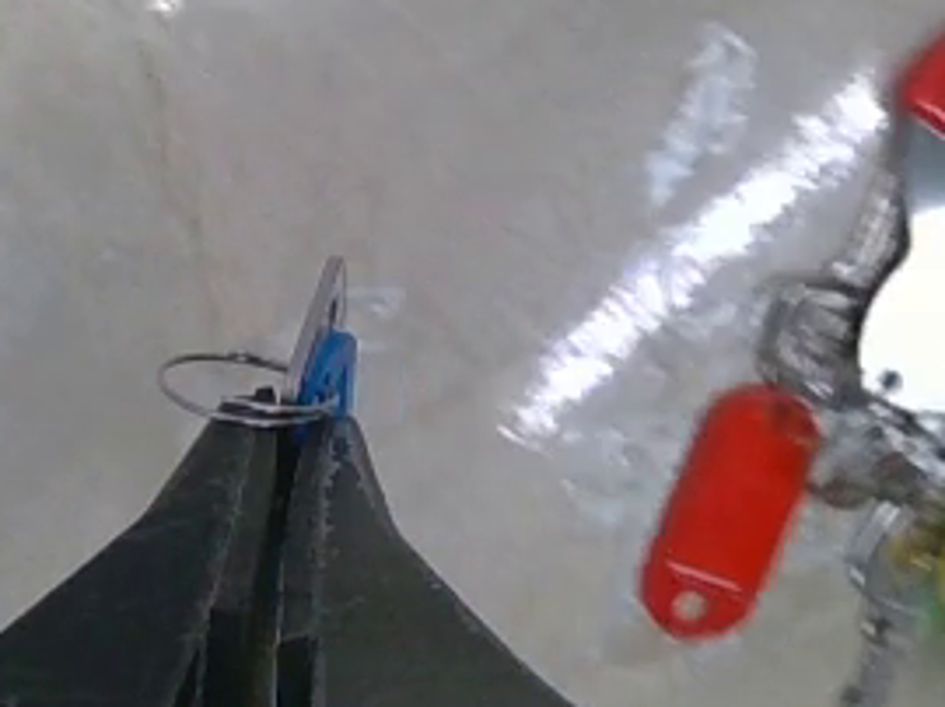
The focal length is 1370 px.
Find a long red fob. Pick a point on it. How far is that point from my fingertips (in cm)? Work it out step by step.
Where the fingertips would meet: pixel (289, 436), depth: about 14.8 cm
Long red fob: pixel (743, 477), depth: about 24.4 cm
Forward = object depth - fingertip depth = 24.4 - 14.8 = 9.6 cm
Right of the fingertips: about 7.6 cm
Down from the fingertips: about 2.3 cm
Distance = sqrt(forward^2 + right^2 + down^2) = sqrt(9.6^2 + 7.6^2 + 2.3^2) = 12.5 cm
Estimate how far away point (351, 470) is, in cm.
12.4
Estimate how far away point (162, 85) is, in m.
0.23
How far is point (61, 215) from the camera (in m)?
0.23
